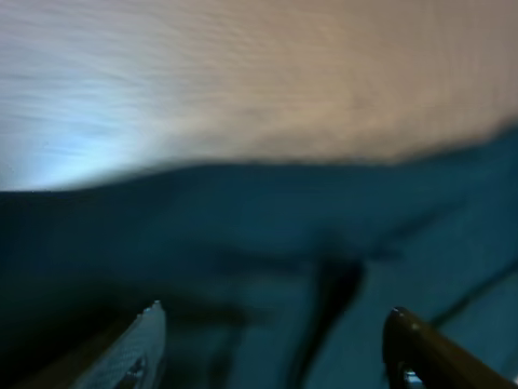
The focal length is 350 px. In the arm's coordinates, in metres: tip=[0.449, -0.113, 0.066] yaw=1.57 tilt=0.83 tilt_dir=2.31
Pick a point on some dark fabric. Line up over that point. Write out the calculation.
Dark fabric: pixel (208, 238)
Spot straight below the gripper: (168, 281)
Error right in the picture ≈ 0.020 m
Error up in the picture ≈ 0.018 m
Picture right, in the arm's axes = (cos(yaw), sin(yaw)) = (cos(1.57), sin(1.57)) = (0.001, 1.000)
Picture up, in the arm's axes = (-sin(yaw), cos(yaw)) = (-1.000, 0.001)
Move = error right · picture right + error up · picture up = 0.020 · (0.001, 1.000) + 0.018 · (-1.000, 0.001) = (-0.018, 0.020) m
Target = tip + move = (0.449, -0.113) + (-0.018, 0.020) = (0.431, -0.093) m
Length of the move = √((-0.018)² + 0.020²) = 0.027 m
Already lined up (within 0.02 m)? 0.027 ≥ 0.02, so no
